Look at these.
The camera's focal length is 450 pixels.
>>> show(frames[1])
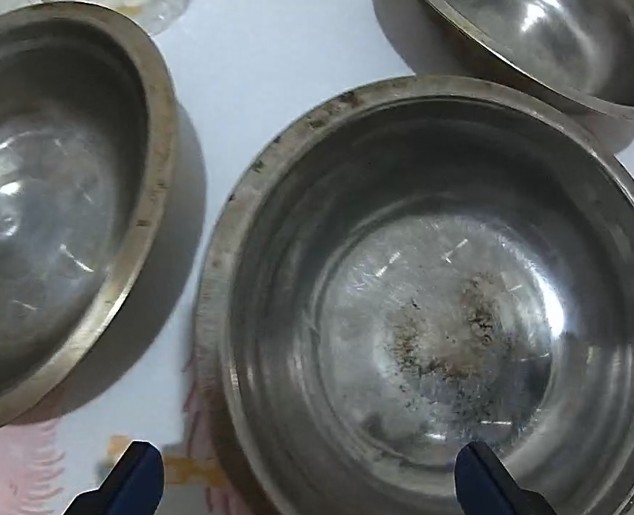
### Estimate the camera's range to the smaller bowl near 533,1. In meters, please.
That's 0.242 m.

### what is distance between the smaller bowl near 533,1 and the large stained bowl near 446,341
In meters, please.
0.242 m or so.

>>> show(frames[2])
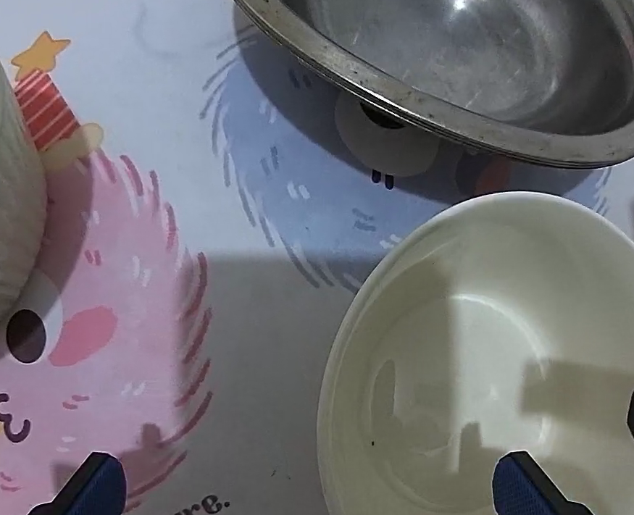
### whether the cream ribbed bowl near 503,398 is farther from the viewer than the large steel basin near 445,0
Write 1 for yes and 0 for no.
0

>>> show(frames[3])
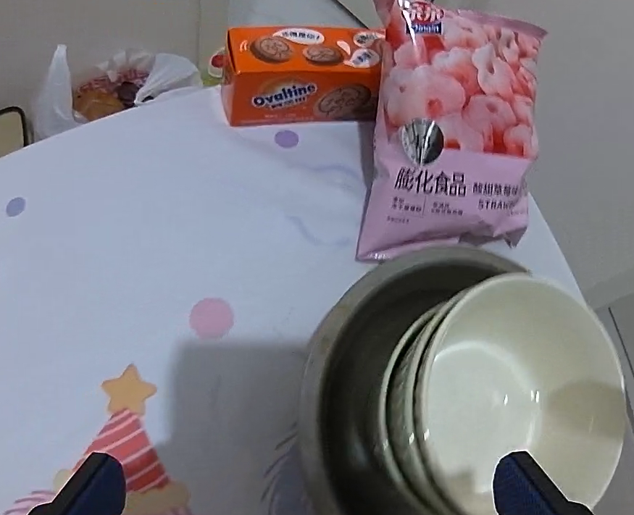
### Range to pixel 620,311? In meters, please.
About 1.161 m from the camera.

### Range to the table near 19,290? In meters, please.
About 0.225 m.

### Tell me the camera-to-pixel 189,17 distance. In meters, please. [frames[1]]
About 0.212 m from the camera.

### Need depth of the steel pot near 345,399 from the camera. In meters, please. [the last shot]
Roughly 0.208 m from the viewpoint.

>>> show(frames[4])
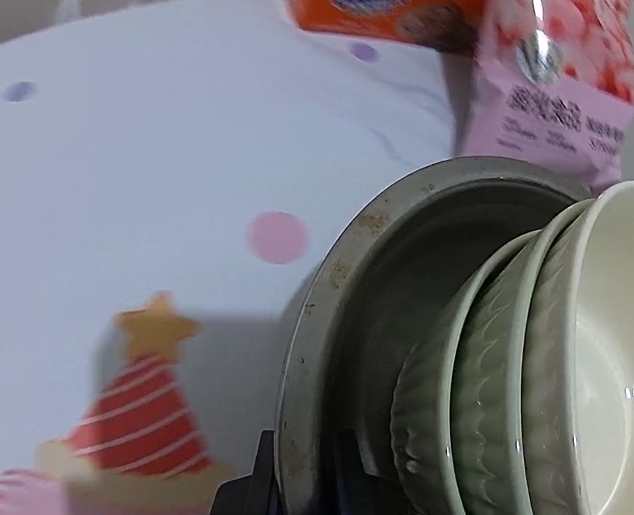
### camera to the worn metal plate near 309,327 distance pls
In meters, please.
It's roughly 0.102 m from the lens.

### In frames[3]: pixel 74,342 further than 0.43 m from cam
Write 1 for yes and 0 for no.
0

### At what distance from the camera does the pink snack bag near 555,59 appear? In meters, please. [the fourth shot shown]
0.181 m, roughly.

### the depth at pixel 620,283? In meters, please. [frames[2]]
Roughly 0.109 m from the viewpoint.

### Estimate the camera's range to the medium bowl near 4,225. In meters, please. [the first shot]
It's about 0.174 m away.

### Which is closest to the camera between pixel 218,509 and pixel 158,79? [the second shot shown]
Pretty sure it's pixel 218,509.

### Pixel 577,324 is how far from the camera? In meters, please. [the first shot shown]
0.170 m or so.

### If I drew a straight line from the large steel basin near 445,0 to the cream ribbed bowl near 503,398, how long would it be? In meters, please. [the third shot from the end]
Close to 0.180 m.

